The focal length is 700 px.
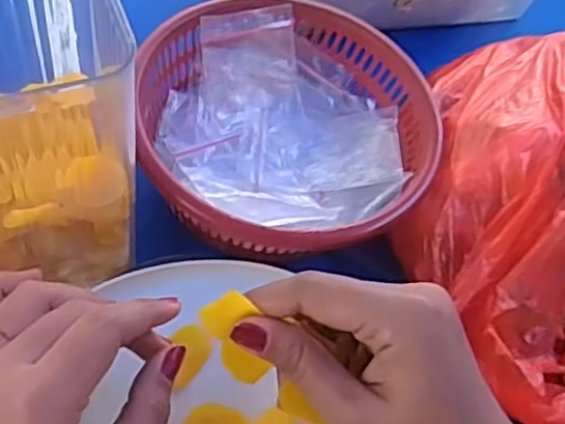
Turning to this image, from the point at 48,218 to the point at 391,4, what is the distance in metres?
0.32

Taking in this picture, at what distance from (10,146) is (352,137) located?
220 millimetres

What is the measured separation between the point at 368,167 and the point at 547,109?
0.10 meters

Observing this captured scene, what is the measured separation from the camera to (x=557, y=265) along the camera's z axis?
1.278 ft

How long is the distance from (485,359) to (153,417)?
17.0 centimetres

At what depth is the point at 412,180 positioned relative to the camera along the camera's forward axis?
415mm

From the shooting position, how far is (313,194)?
433 mm

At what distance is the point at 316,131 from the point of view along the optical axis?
458mm

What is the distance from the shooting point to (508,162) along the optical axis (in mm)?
398

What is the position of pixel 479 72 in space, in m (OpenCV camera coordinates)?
(0.117, -0.086, 0.463)

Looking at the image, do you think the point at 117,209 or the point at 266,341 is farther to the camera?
the point at 117,209

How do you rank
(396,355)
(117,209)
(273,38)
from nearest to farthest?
(396,355)
(117,209)
(273,38)

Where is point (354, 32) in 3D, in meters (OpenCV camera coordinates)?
(0.042, -0.113, 0.461)

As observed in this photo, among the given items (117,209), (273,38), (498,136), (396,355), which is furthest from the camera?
(273,38)

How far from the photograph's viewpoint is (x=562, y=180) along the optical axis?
40.8 cm

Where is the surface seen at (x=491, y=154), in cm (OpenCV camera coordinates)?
(10.9, -3.0, 40.3)

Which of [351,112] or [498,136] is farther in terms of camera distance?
[351,112]

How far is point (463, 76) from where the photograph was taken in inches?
18.33

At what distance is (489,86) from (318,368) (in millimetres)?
232

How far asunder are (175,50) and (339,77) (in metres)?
0.11

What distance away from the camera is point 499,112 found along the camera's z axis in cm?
41.8

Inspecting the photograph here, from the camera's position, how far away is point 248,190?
16.76 inches

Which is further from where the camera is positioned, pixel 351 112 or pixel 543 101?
pixel 351 112
